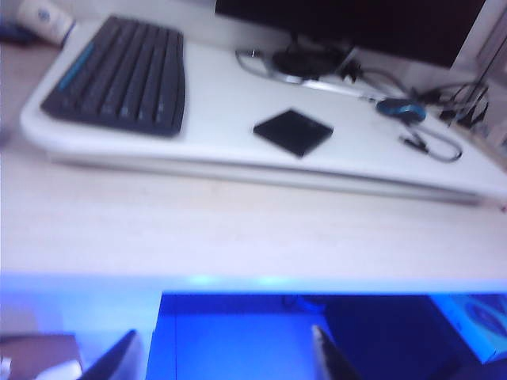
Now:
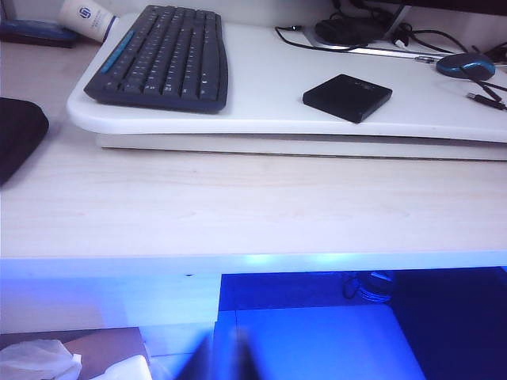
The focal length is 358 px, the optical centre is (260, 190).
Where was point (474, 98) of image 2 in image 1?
[404, 142]
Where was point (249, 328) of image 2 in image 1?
[189, 338]
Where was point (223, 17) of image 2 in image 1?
[185, 36]
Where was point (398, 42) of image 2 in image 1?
[346, 78]
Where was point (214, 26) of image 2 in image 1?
[175, 46]
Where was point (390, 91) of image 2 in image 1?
[331, 130]
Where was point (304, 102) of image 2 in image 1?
[254, 133]
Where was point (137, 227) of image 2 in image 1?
[83, 246]
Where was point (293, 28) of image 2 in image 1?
[252, 54]
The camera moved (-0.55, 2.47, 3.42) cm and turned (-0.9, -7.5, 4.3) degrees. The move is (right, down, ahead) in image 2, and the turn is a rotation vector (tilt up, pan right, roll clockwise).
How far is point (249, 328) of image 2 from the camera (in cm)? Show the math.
Match in image 1: (189, 338)
Lens distortion: small
Corrected for the turn = (189, 338) rotated by (0.9, 7.5, -4.3) degrees = (248, 332)
Shift in y = 332 - 328 = 4 px, too small to triangulate
Estimated depth ≈ 106.8 cm
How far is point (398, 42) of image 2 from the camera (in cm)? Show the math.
Match in image 1: (346, 78)
Lens distortion: small
Corrected for the turn = (346, 78) rotated by (0.9, 7.5, -4.3) degrees = (389, 59)
Shift in y = 59 - 42 = 17 px
Pixels from centre = 59 - 190 = -131 px
Depth = (focal length × move down - pixels from centre × move ahead) / shift = (358 × 2.47 - (-131) × 3.42) / 17 = (884.26 - (-448.02)) / 17 = 1332.28 / 17 = 78.4 cm
